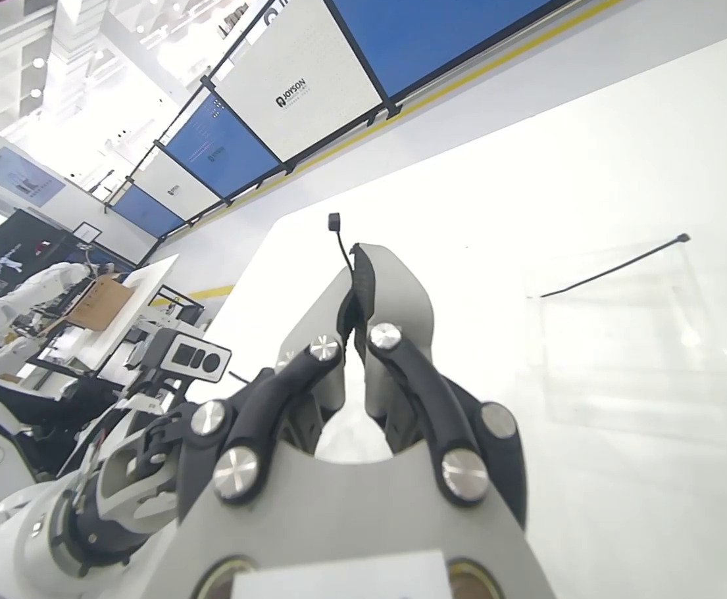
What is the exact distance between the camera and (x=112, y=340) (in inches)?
47.67

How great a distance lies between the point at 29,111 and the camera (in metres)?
3.758

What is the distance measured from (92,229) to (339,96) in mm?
3696

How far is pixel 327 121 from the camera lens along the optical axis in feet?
7.579

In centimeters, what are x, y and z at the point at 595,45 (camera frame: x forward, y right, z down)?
(127.8, 109.0, -119.4)

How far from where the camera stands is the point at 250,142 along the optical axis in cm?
266.6

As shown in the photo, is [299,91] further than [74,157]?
No

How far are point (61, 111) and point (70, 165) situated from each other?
90.6cm

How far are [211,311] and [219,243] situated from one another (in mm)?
982

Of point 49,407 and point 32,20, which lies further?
point 32,20

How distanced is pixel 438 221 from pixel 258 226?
235.2 cm

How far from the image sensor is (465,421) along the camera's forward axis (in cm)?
6.7

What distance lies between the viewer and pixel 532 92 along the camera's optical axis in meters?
1.367

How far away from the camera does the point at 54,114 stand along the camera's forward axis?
393.1 cm

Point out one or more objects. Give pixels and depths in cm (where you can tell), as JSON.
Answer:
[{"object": "loose zip tie", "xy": [614, 269]}, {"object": "black zip tie", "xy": [335, 223]}, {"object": "matte white table", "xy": [593, 136], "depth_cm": 31.4}]

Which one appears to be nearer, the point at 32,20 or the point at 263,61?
the point at 263,61

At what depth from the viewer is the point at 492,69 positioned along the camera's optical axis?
163.1 cm

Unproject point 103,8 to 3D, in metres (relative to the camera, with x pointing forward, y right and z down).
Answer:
(3.423, -3.401, -3.815)
